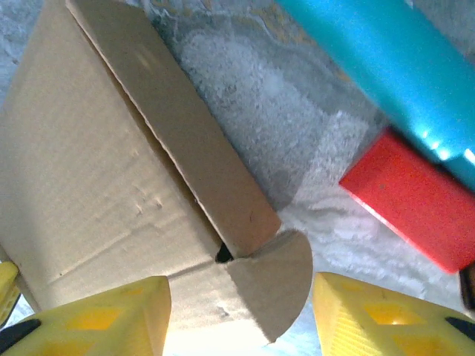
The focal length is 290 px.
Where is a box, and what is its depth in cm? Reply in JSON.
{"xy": [126, 187], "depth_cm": 15.8}
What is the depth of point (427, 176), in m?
0.113
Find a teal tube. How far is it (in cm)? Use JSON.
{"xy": [383, 42], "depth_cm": 10.5}
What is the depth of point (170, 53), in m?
0.178
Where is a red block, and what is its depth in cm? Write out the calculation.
Location: (418, 199)
Endpoints: (397, 233), (445, 173)
Span in pixels = sqrt((445 - 397)^2 + (233 - 173)^2) = 77 px
Actual span: about 3.1 cm
Distance = focal length * actual span / span in pixels = 290 * 3.1 / 77 = 11.7 cm
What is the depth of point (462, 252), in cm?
11.5
